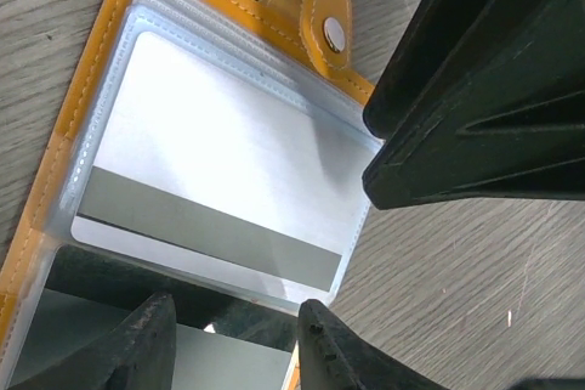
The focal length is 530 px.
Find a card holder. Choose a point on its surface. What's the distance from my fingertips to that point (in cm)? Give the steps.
Where the fingertips would meet: pixel (233, 307), depth ≈ 14.9 cm
Card holder: pixel (198, 203), depth ≈ 14.3 cm
Forward = object depth − fingertip depth = 14.3 − 14.9 = -0.6 cm
Right of the fingertips ≈ -1.0 cm
Down from the fingertips ≈ -2.9 cm
Distance = √(forward² + right² + down²) = √((-0.6)² + (-1.0)² + (-2.9)²) = 3.1 cm
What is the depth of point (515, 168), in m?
0.131
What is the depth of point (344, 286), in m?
0.195
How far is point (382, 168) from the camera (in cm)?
13.9
